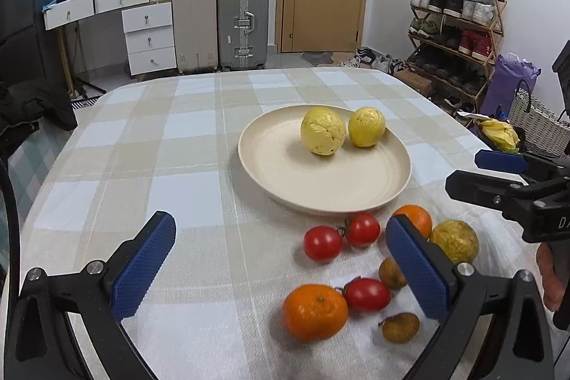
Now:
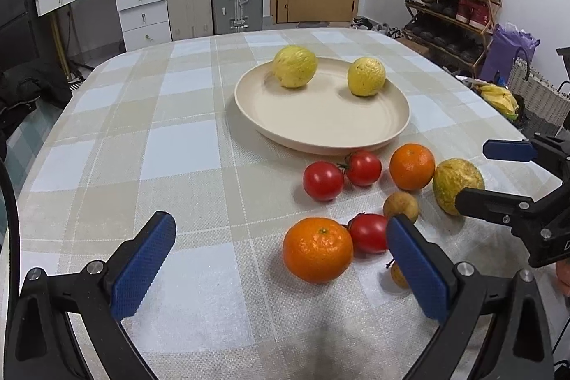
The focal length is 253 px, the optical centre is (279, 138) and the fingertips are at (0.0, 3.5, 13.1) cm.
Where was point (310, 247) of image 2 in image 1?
[308, 313]
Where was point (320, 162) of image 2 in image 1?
[320, 226]
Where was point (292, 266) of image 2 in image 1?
[291, 327]
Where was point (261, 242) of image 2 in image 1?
[262, 300]
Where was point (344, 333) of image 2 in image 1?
out of view
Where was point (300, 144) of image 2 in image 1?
[301, 207]
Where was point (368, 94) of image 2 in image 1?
[369, 145]
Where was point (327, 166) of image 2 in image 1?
[327, 231]
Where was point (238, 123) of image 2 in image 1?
[241, 178]
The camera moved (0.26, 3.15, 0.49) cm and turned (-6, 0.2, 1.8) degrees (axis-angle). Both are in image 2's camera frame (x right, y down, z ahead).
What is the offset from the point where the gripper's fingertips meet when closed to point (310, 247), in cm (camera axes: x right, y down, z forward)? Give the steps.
Match in image 1: (308, 313)
Lens distortion: too large to triangulate
Depth by eye ≈ 13.1 cm
Right of the camera ≈ 1.7 cm
Down from the camera ≈ 6.1 cm
From the fingertips = (right, down, depth) - fingertips = (1.7, 6.1, 13.1) - (0.0, 3.5, 13.1) = (1.7, 2.6, 0.0) cm
If I closed now, would that point be between the fingertips? no
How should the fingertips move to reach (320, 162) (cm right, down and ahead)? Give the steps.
Match in image 1: (320, 226)
Lens distortion: too large to triangulate
Depth by eye ≈ 19.4 cm
Right of the camera = (x - centre x) · depth / focal length = (320 - 279) · 19.4 / 253 = 3.1 cm
Down from the camera = (y - centre y) · depth / focal length = (162 - 138) · 19.4 / 253 = 1.8 cm
From the fingertips = (right, down, depth) - fingertips = (3.1, 1.8, 19.4) - (0.0, 3.5, 13.1) = (3.1, -1.7, 6.3) cm
If I closed now, would that point be between the fingertips? no
